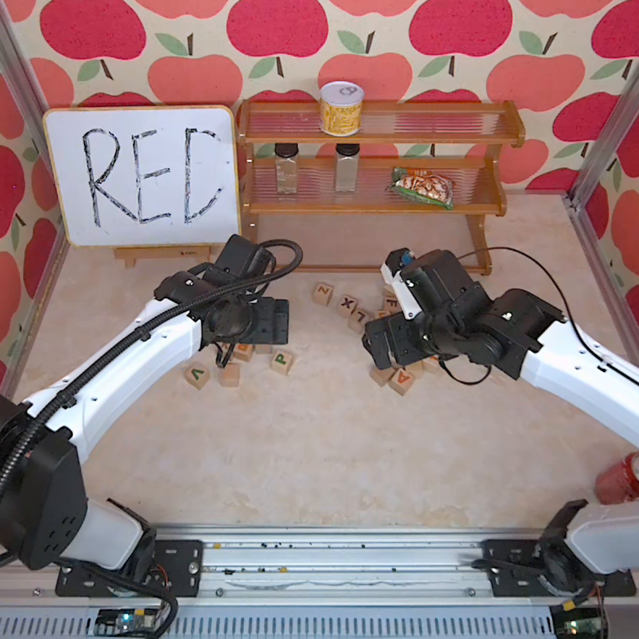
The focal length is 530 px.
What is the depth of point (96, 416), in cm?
45.8
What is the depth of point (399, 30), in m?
0.981
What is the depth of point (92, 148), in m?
0.981
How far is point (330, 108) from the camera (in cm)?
88.0
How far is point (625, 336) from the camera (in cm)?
101.4
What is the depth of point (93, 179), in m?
1.007
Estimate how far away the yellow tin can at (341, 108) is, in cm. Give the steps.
Actual size ≈ 9.9 cm
Opposite edges: (341, 79), (341, 137)
Size in the image = 137 − 79 = 58 px
Distance = focal length × actual size / size in the image = 530 × 9.9 / 58 = 90.5 cm
